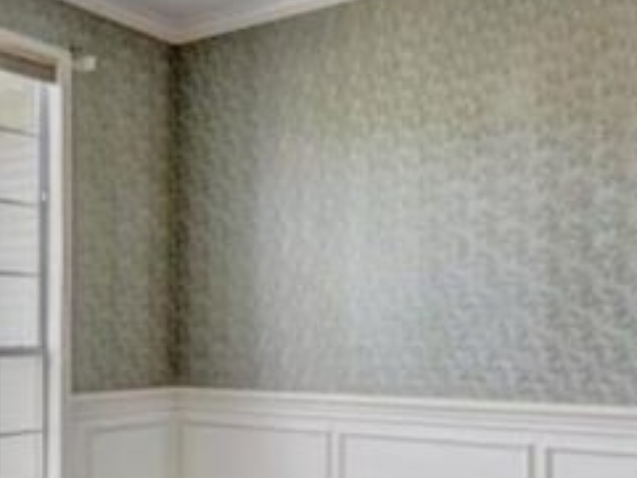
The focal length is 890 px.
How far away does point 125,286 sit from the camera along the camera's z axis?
4.61 metres

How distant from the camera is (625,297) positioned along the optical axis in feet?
11.7

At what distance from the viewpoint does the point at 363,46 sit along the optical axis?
173 inches

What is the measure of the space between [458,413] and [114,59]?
2487 millimetres

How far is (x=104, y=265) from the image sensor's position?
14.8ft

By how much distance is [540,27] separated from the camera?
12.8ft

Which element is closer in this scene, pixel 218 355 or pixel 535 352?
pixel 535 352

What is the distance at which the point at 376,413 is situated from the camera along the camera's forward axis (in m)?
4.15

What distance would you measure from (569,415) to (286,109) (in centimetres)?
208

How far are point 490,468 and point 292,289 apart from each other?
1.34 metres

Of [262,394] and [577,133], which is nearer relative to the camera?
[577,133]

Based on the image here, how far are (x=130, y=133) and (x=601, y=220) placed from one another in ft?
7.97

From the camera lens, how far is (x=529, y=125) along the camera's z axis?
3867mm

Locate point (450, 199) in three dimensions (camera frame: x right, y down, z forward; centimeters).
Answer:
(59, -17, 405)

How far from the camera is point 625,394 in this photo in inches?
139

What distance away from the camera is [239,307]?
467 centimetres

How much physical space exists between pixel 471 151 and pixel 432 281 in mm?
599

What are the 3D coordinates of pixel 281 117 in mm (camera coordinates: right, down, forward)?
(-189, -605, 4637)

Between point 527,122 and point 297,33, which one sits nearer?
point 527,122

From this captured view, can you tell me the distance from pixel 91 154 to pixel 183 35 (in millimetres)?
946

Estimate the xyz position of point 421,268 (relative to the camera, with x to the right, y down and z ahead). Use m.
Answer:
(0.47, 0.14, 4.10)
